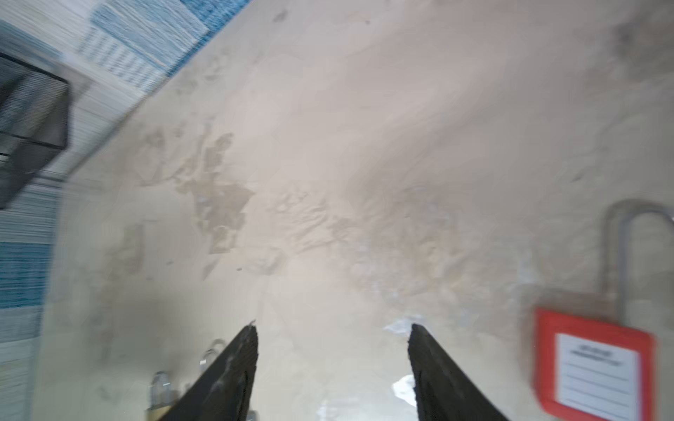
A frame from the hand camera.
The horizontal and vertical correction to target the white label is 0.125 meters to the right and 0.028 meters down.
